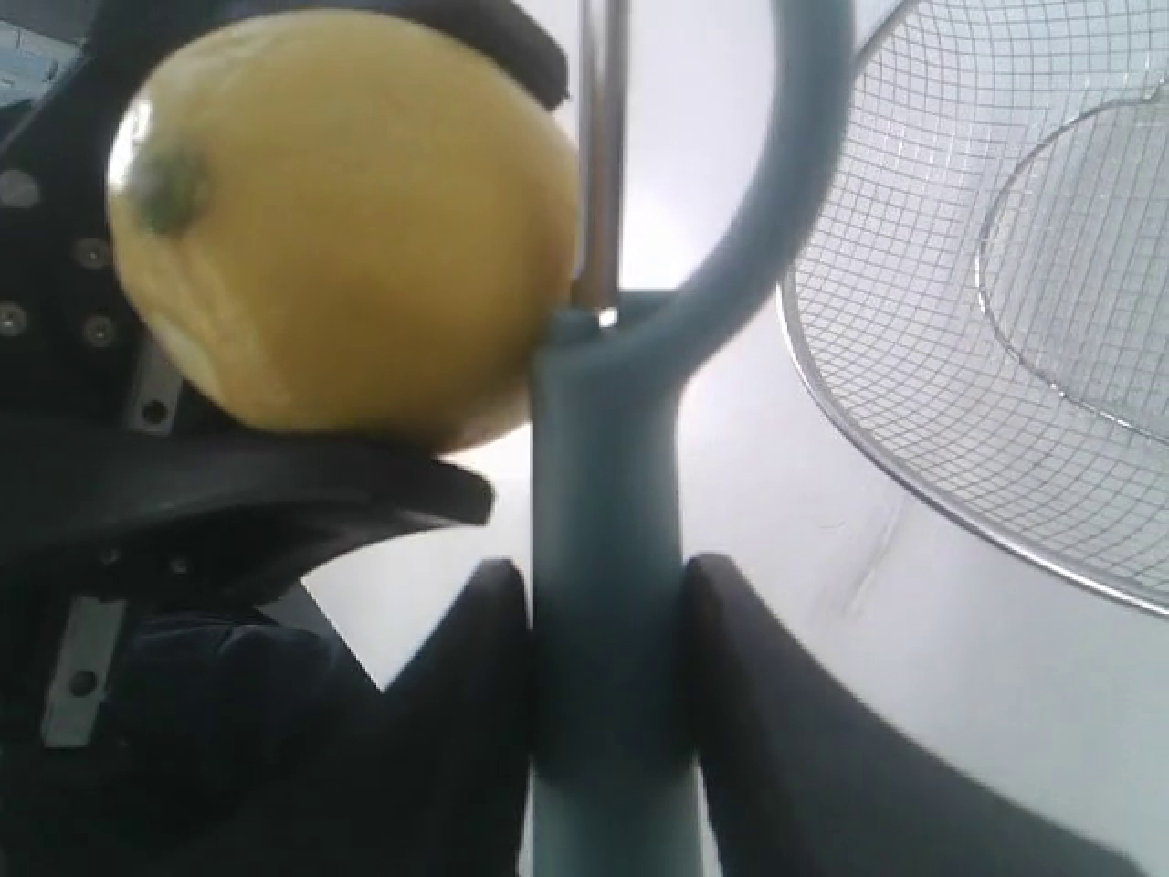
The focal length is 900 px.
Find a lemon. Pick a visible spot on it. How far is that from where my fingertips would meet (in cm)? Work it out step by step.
Where the fingertips would meet: pixel (594, 653), depth ≈ 12.0 cm
Lemon: pixel (347, 221), depth ≈ 9.7 cm
Forward = object depth - fingertip depth = 9.7 - 12.0 = -2.3 cm
Right of the fingertips ≈ -2.7 cm
Down from the fingertips ≈ -5.3 cm
Distance = √(forward² + right² + down²) = √((-2.3)² + (-2.7)² + (-5.3)²) = 6.4 cm
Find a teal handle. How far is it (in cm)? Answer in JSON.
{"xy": [612, 550], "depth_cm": 10.1}
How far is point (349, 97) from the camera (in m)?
0.099
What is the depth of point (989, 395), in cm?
32.9
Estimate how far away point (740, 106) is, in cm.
47.4
